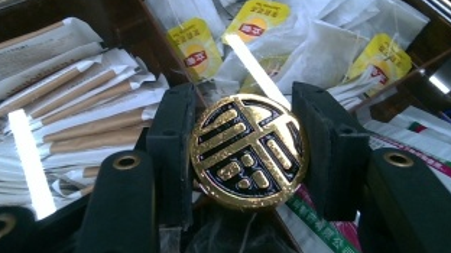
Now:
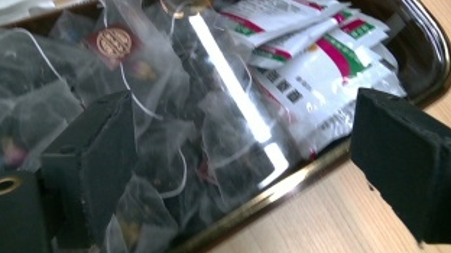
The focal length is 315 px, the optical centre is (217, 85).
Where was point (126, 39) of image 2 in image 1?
out of view
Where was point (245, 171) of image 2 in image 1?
out of view
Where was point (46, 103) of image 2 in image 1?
out of view
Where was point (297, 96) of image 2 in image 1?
out of view
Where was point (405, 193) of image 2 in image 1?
on the gripper
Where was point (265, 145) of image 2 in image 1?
out of view
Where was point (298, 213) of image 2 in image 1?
out of view
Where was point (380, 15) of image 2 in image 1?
out of view
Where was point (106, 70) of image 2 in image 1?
out of view
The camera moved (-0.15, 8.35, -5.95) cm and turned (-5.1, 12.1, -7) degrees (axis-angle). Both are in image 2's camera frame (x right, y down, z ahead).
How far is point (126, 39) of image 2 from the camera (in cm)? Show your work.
In image 1: out of view, so can't triangulate
Depth ≈ 14.7 cm
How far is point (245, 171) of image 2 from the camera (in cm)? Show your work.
In image 1: out of view, so can't triangulate
Depth ≈ 14.1 cm
